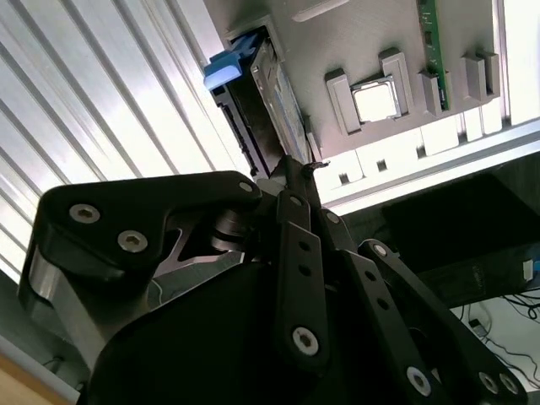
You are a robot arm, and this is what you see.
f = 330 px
### Which one is farther, camera-wise: the processor chip @ (375,101) or the disk @ (272,96)?
the processor chip

### Which one's further back, the point at (142,41) or the point at (429,240)?
the point at (429,240)

### How far from the camera would you say the point at (389,323) is?
7.7cm

### Is it more than 5cm from the camera to the point at (29,265)?
yes

### Taking depth into account, what's the distance between the disk @ (272,96) and the processor chip @ (375,101)?
15.0cm

